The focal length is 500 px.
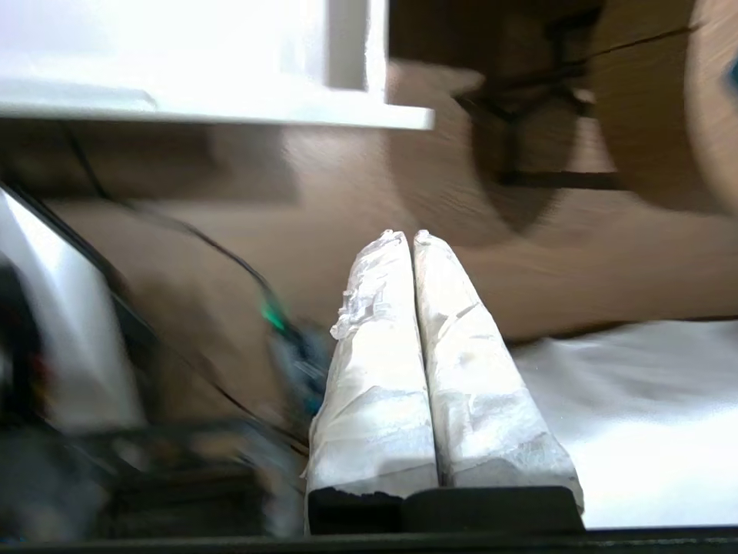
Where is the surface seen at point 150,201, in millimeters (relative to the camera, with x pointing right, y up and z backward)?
(-402, 138, -906)

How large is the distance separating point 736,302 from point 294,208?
1.572 metres

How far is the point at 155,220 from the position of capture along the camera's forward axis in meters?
0.917

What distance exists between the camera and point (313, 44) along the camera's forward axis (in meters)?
0.570

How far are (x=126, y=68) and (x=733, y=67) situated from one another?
674 millimetres

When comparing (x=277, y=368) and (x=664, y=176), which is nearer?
(x=664, y=176)

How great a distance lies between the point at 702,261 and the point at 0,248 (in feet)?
5.868

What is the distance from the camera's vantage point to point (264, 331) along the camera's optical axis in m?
1.047

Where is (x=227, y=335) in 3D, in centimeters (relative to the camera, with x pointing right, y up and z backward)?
(-29.1, -11.9, -101.7)

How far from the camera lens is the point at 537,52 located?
1130 millimetres

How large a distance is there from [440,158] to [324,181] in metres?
0.275

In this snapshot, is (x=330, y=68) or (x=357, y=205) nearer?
(x=330, y=68)

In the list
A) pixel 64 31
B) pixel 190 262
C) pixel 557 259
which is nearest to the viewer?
pixel 64 31

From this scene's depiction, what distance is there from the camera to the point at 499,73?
1.107 m

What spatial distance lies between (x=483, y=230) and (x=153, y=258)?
0.741 m

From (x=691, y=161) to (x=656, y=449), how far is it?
40.6 cm

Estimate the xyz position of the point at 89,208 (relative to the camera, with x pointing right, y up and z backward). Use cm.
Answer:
(-49.7, 12.1, -87.3)

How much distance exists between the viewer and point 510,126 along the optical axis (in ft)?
3.760

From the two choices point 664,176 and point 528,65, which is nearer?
point 664,176

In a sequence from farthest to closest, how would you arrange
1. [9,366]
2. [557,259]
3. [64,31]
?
[557,259], [9,366], [64,31]

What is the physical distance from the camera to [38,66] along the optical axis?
1.569 feet

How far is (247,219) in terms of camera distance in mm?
976

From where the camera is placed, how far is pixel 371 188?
1.064m
